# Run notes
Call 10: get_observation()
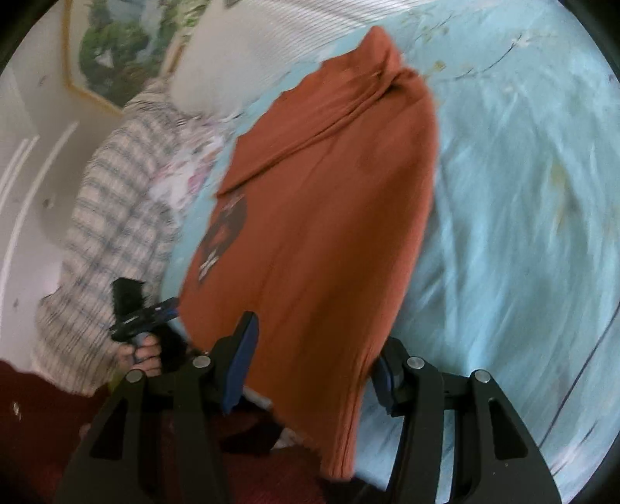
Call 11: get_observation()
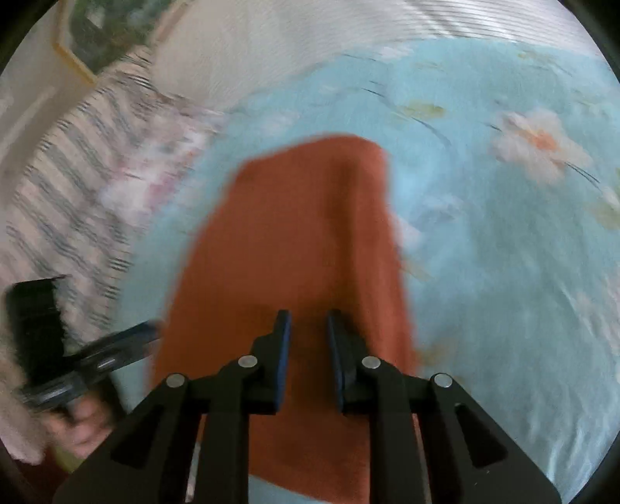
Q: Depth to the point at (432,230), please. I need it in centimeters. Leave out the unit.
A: 14.6
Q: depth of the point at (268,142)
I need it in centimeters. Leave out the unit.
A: 32.5
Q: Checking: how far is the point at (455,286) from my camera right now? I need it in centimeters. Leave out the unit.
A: 11.8
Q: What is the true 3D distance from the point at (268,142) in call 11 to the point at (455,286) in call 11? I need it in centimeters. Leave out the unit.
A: 31.2
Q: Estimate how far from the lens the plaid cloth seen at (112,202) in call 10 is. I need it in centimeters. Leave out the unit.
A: 59.3
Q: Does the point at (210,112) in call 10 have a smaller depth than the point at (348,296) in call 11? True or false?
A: False.
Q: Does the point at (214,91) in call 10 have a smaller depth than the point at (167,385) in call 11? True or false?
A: False.
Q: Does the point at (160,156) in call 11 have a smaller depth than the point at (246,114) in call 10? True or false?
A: True.
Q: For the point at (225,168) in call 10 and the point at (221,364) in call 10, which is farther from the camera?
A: point at (225,168) in call 10
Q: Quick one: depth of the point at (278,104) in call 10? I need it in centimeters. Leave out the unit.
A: 42.7
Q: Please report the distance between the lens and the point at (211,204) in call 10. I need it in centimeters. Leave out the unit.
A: 53.0
